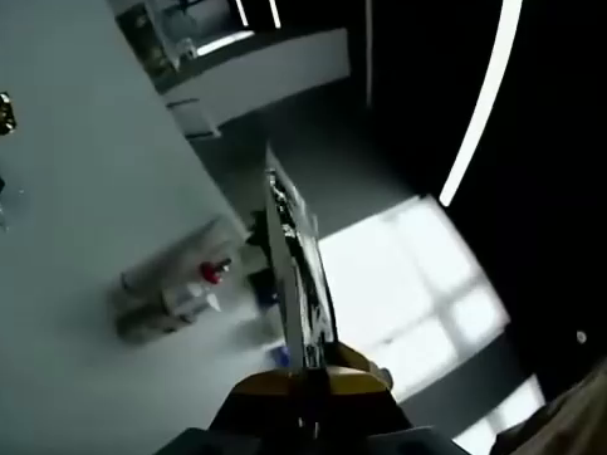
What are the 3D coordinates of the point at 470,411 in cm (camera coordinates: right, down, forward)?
(160.3, 167.9, 168.4)

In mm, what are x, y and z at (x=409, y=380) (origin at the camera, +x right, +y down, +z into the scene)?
(969, 1356, 1985)

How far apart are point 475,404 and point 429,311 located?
110.3 cm

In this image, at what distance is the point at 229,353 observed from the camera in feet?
1.80

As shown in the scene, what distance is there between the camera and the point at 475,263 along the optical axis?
2404mm

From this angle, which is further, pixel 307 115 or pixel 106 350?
pixel 307 115

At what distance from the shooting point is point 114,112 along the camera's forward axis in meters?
0.46

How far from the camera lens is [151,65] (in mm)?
2856

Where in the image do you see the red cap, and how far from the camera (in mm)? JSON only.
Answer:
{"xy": [210, 273], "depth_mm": 322}

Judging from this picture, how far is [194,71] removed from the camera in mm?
2214

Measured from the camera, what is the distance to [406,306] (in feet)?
7.56

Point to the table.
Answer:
(37,361)

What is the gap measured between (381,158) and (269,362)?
2773mm

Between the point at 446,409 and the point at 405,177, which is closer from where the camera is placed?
the point at 446,409

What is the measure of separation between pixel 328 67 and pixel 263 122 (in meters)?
1.14

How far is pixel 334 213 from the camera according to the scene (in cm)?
277.9

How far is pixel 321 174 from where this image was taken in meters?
2.98

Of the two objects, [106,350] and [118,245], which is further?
[118,245]

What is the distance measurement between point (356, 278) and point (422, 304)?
709 mm
